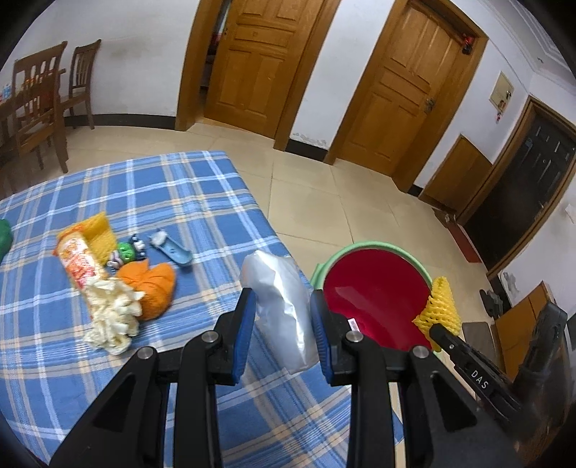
The surface at (422, 170) from the surface at (311, 224), distance, in meters? Just the number. Answer: 1.50
What distance separates the surface at (172, 131) from the camera, in meters? Just the number. Answer: 1.55
Where along the depth axis is the surface at (206, 206), counting from the camera, in meters? Just the number. Answer: 0.29
what depth is the surface at (416, 243) at
Answer in meters. Just the number. Answer: 1.46
The surface at (339, 322) or the surface at (422, 170), which one's closer? Answer: surface at (339, 322)
From the surface at (470, 220), how far is the surface at (416, 243), in meters? Just the number. Answer: 1.45
Give me the depth of the surface at (311, 224). Answer in meters. Just the number. Answer: 1.23
Where along the depth axis is the surface at (470, 220), counting from the camera, in meters? Just the number. Answer: 2.03
